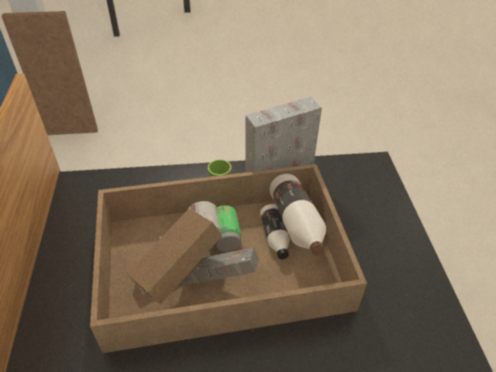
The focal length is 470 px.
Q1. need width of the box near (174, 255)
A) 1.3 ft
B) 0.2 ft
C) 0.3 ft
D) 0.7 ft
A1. C

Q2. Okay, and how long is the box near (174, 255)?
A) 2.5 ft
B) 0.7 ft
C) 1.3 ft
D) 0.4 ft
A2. B

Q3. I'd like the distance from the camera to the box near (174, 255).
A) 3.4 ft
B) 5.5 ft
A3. A

